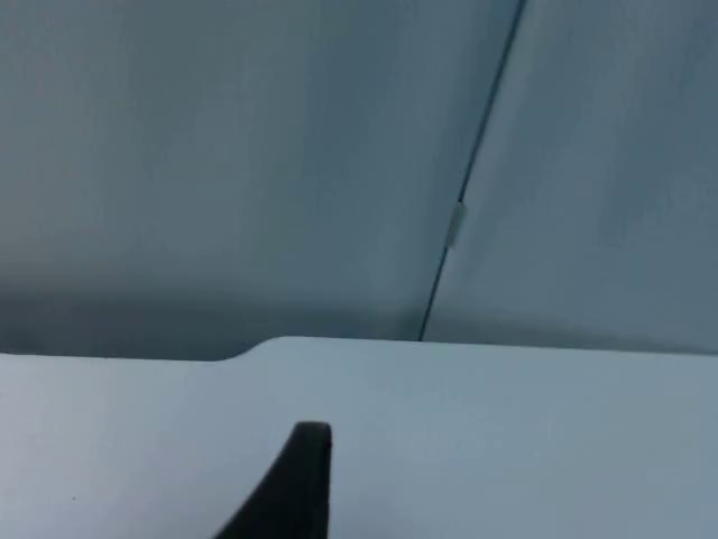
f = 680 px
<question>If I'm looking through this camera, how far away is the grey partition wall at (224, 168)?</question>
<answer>Roughly 505 millimetres</answer>
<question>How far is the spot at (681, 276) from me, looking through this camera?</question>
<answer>Roughly 580 millimetres</answer>
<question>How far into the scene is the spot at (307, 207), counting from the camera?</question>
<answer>Roughly 531 millimetres</answer>
